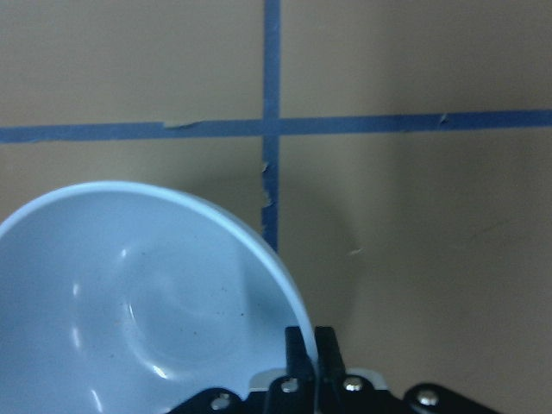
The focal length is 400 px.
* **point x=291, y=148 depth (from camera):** 24 centimeters.
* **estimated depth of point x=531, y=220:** 24 centimeters.
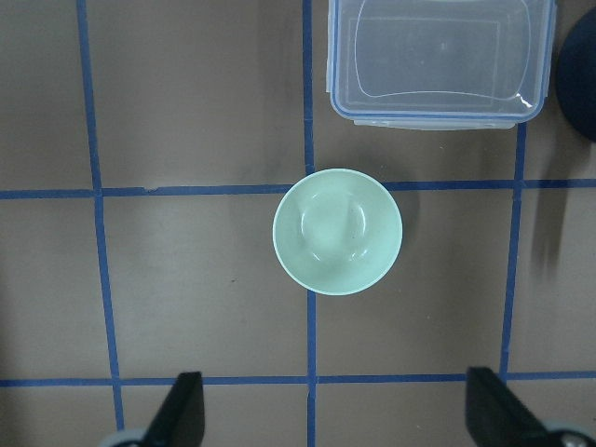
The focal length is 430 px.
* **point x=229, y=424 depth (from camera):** 55 centimeters.
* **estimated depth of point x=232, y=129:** 49 centimeters.
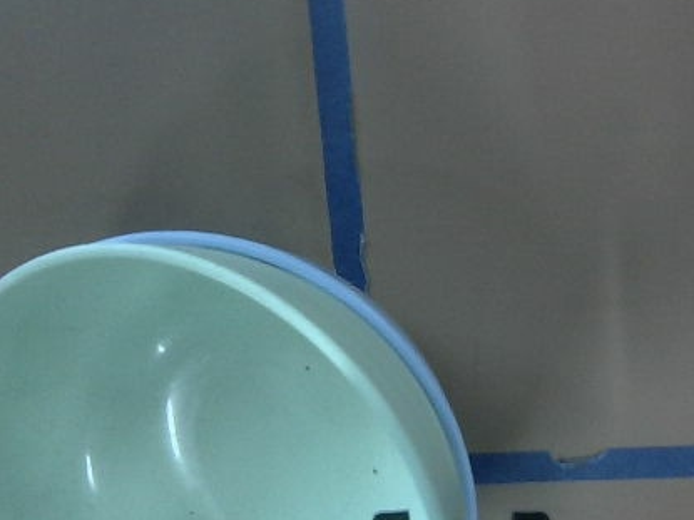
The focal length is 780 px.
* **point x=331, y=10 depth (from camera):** 22 centimeters.
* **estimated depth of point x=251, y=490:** 23 centimeters.
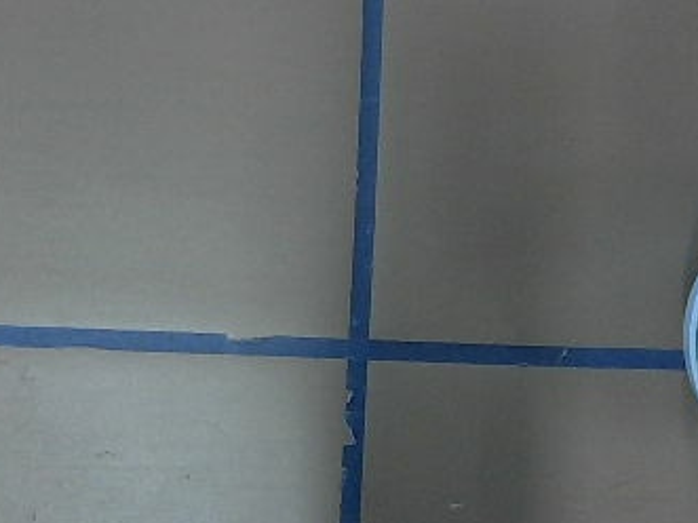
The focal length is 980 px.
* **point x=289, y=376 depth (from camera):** 48 centimeters.
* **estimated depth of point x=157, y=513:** 48 centimeters.
